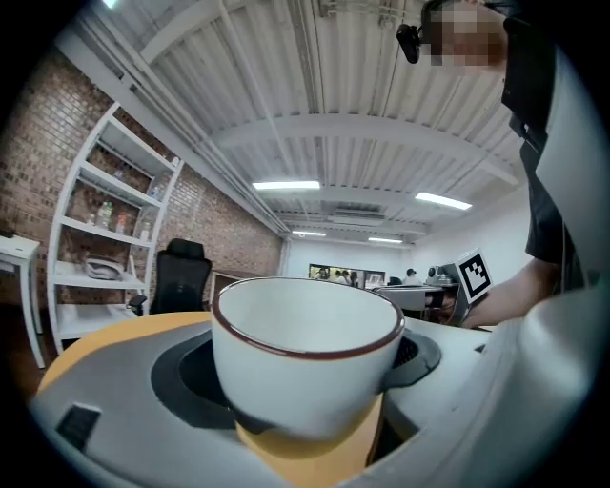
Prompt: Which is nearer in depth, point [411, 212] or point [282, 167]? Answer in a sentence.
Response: Between point [411, 212] and point [282, 167], the one more in the foreground is point [282, 167].

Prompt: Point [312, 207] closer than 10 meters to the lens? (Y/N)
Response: Y.

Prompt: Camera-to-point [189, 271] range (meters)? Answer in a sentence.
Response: Point [189, 271] has a depth from the camera of 1.05 meters.

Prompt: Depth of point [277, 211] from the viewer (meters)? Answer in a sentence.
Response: The range from the camera to point [277, 211] is 5.06 meters.

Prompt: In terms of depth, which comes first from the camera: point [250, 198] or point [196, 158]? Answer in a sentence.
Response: Of point [250, 198] and point [196, 158], the one in front from the camera's view is point [196, 158].

